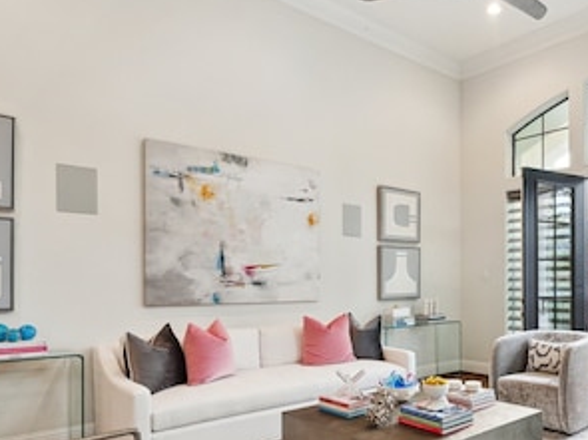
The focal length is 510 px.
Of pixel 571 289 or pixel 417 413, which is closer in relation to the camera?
pixel 417 413

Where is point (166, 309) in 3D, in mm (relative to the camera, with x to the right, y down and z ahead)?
(-964, 754, 4446)

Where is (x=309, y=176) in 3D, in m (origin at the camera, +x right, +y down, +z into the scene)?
(0.21, -0.40, 5.26)

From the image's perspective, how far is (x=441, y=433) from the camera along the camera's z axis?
7.46 ft

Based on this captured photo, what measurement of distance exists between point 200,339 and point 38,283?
1.10 metres

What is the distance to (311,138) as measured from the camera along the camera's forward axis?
538 cm

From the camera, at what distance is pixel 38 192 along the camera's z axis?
4.13 meters

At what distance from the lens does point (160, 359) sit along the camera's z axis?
12.6 feet

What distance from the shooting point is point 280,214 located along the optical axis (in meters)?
5.02

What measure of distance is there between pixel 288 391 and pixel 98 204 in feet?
6.43

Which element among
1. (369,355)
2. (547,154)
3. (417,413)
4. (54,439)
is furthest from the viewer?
(547,154)

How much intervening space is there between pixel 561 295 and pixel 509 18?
2.98 m

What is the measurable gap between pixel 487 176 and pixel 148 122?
3.81m

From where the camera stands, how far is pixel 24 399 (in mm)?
3922

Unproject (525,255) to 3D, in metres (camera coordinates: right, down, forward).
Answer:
(2.30, 0.34, 4.75)

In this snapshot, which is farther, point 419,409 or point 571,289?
point 571,289

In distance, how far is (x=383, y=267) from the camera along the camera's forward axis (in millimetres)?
5663

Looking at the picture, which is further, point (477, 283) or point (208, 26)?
point (477, 283)

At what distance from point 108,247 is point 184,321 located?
2.59 feet

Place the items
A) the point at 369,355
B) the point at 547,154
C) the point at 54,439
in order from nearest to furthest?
the point at 54,439, the point at 369,355, the point at 547,154

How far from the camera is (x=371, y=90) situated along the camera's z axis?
5.87m

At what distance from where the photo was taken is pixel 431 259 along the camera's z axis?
20.1ft

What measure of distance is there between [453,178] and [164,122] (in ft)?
11.7
